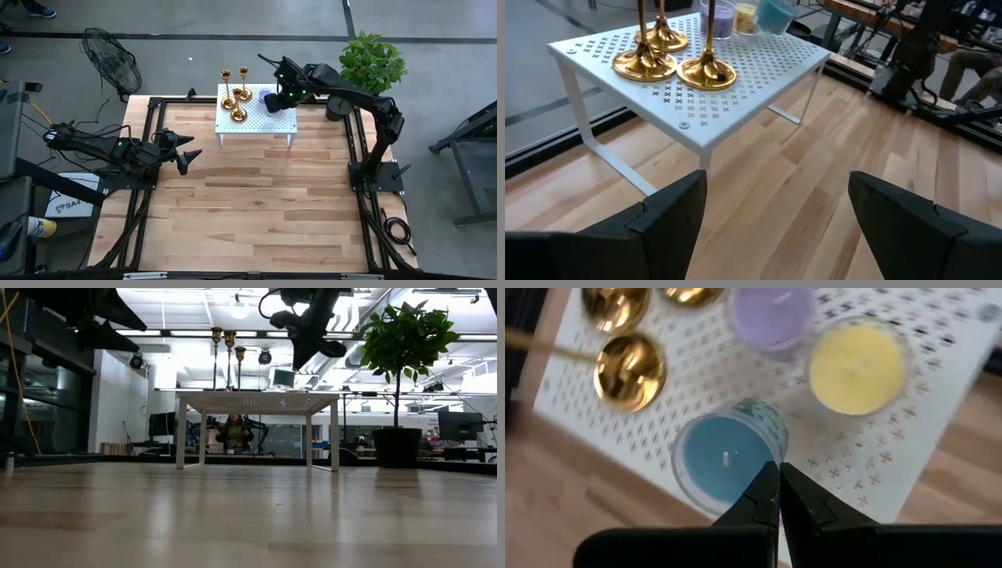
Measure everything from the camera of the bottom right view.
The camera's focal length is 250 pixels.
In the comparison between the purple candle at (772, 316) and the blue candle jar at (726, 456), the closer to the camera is the blue candle jar.
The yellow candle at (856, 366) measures 2 inches across.
